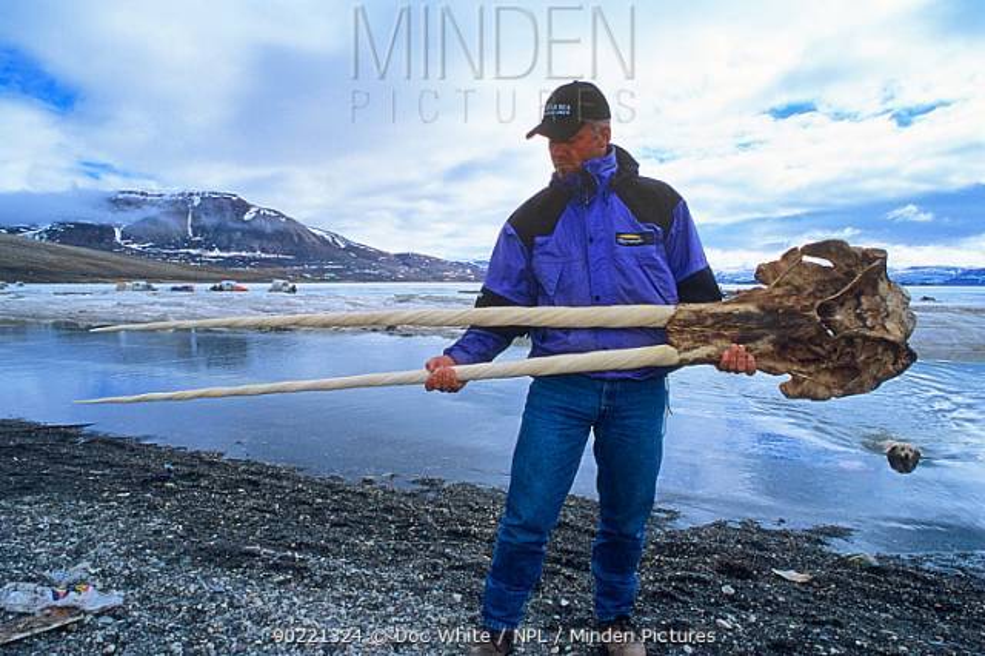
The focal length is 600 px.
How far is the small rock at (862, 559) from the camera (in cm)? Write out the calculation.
Edge pixels: (847, 561), (876, 559)
Real size ≈ 23.3 cm
Size in the image = sqrt((876 - 847)^2 + (561 - 559)^2) = 29 px
Depth = focal length * real size / size in the image = 600 * 23.3 / 29 = 482.1 cm
